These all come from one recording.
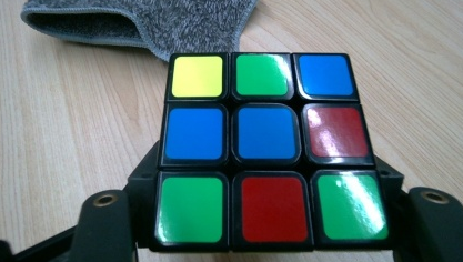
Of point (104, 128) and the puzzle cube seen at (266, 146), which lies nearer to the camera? The puzzle cube seen at (266, 146).
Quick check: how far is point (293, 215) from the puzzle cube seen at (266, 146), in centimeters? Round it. 2cm.
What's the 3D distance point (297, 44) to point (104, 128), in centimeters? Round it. 16cm.
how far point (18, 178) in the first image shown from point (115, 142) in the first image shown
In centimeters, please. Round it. 6cm.
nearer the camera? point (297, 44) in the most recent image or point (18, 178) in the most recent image Point (18, 178) in the most recent image.
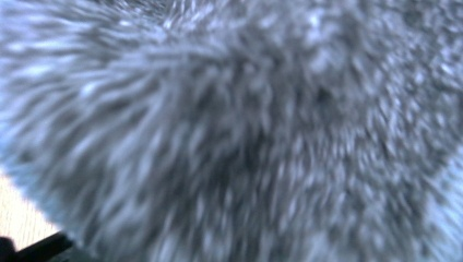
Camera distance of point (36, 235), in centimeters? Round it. 13cm.
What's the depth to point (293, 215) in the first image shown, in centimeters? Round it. 6cm.
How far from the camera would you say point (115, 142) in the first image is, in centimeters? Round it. 15cm.
